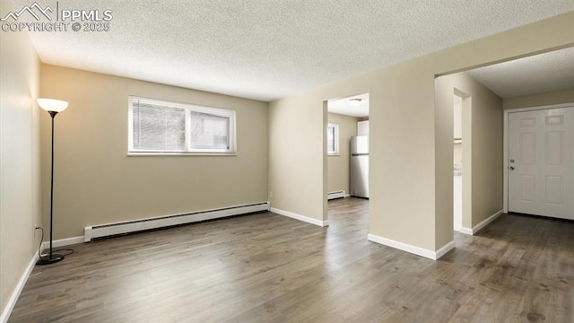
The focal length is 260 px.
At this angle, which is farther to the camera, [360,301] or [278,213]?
[278,213]

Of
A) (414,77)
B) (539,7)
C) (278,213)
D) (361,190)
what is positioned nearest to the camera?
(539,7)

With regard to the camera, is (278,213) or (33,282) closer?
(33,282)

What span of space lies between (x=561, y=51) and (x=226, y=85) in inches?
169

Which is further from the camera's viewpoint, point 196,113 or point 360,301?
point 196,113

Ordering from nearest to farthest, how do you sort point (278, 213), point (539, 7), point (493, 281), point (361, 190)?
1. point (539, 7)
2. point (493, 281)
3. point (278, 213)
4. point (361, 190)

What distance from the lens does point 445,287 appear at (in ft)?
7.40

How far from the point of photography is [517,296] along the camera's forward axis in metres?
2.11

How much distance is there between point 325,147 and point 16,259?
3.75m

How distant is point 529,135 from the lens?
493 centimetres

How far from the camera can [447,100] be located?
3148mm

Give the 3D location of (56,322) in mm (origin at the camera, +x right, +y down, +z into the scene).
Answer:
(-1610, 1122, 1780)

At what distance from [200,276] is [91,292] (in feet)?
2.88

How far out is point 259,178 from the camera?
17.5ft

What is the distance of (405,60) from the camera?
10.0ft

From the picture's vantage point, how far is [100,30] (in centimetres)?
240

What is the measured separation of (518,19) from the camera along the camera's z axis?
85.4 inches

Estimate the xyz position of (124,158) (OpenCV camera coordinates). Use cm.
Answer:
(-243, -5, 381)

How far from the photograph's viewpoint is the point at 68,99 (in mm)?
3393

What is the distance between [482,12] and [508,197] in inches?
184

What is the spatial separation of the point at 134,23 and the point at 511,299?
3.96 meters

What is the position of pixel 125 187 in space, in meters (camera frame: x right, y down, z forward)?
(-2.42, 0.40, 3.82)

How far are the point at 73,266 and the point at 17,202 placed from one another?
0.92 metres
